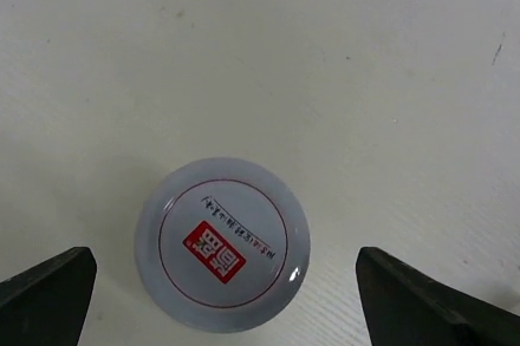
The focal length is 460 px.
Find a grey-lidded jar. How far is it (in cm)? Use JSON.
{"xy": [223, 245], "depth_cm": 15.8}
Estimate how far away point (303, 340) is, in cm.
24.9
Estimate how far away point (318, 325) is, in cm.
25.1
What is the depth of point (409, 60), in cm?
28.1
